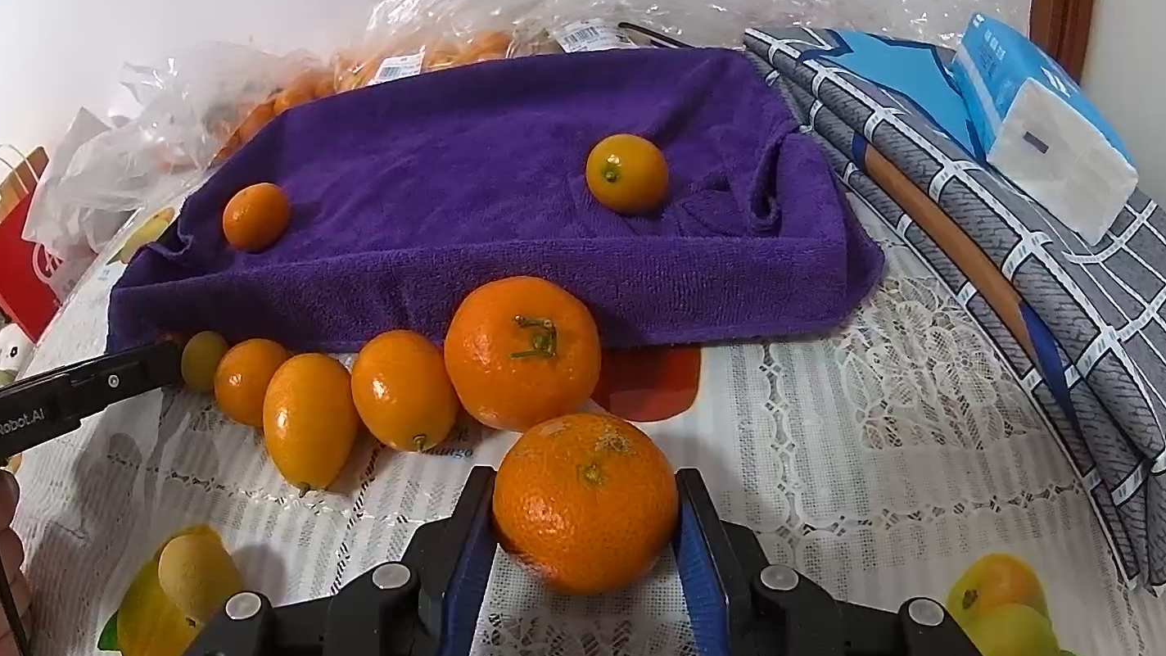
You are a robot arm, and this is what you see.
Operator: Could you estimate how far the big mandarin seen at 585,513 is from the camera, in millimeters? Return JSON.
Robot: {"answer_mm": 96}
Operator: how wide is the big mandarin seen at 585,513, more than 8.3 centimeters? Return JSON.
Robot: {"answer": false}
